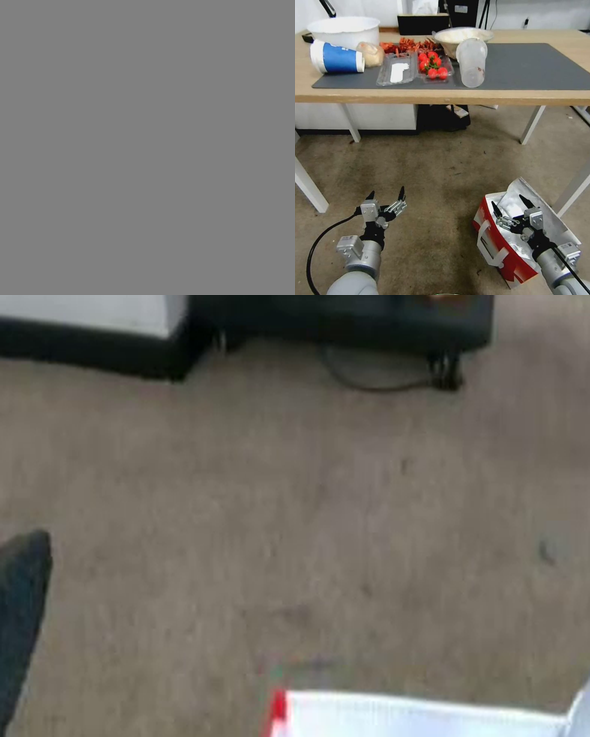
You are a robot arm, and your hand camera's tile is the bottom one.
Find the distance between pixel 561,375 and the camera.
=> ~101.8 cm
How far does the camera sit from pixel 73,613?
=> ~70.8 cm
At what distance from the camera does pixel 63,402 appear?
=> ~97.9 cm
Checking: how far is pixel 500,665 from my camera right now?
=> ~66.1 cm
